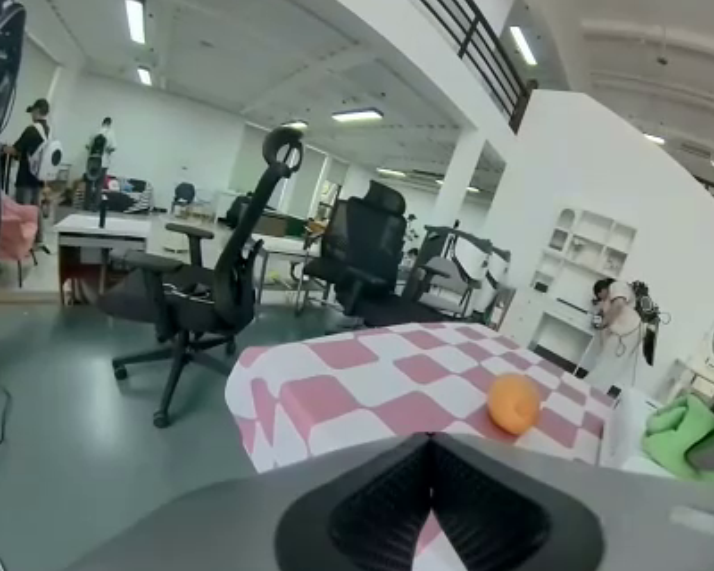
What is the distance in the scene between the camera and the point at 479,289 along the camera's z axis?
8.786ft

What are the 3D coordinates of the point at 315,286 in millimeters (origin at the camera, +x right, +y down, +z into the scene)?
(-426, 7, 2796)

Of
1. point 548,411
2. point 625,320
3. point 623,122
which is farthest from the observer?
point 623,122

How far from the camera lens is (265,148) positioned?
2.936ft

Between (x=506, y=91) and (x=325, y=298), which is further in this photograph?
(x=506, y=91)

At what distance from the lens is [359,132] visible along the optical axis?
199.62 inches

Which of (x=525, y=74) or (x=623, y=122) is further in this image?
(x=525, y=74)

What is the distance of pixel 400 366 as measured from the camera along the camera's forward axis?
0.365 metres

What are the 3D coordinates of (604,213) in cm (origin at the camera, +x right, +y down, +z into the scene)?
(278.3, -92.6, 223.1)

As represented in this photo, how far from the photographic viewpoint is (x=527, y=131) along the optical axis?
3.020m

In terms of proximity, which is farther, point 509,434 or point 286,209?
point 286,209

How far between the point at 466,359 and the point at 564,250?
3.078 m

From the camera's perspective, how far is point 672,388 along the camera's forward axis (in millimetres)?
1389

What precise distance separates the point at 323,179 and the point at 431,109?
10.934 feet

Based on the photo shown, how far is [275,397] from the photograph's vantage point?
28.5cm

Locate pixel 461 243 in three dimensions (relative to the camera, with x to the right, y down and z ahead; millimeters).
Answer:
(980, -418, 2425)

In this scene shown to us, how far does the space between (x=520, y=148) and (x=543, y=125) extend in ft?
1.562

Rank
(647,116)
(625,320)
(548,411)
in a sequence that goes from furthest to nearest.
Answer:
(647,116) → (625,320) → (548,411)

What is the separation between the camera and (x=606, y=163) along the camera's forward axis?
2.207 meters

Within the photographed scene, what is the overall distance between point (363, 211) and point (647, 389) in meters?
3.530

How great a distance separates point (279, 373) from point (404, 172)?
5769 millimetres

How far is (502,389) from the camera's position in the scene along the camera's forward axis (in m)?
0.267

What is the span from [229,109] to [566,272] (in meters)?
7.162
